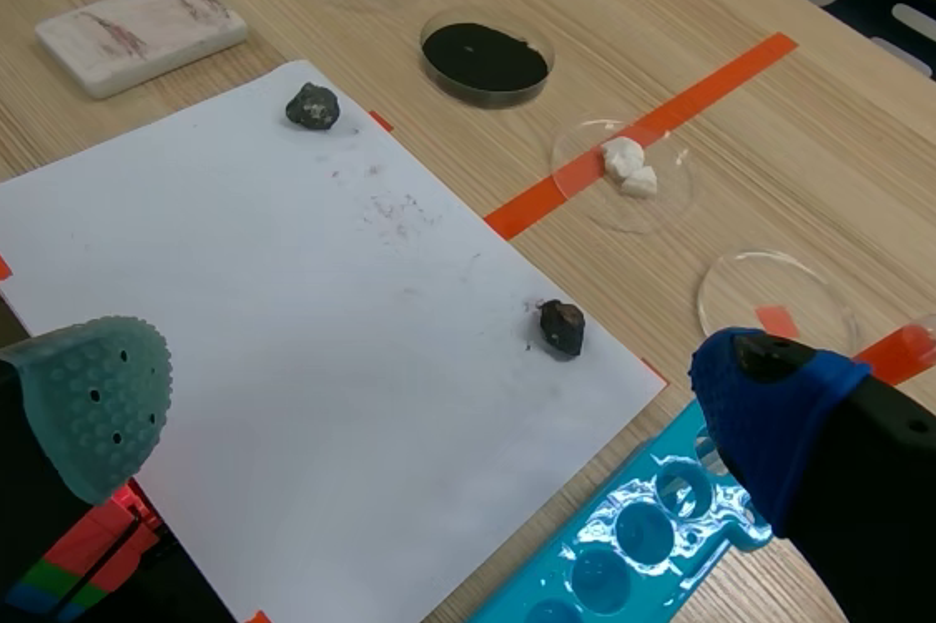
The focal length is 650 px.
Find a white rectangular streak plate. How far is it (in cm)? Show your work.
Pixel: (140, 35)
Edges: (60, 64), (223, 5)
Size in pixels = √((223 - 60)² + (64 - 5)²) = 173 px
True size ≈ 9.9 cm
Distance = focal length × true size / size in pixels = 650 × 9.9 / 173 = 37.2 cm
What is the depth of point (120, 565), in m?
0.249
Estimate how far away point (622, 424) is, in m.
0.313
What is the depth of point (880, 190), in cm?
42.7
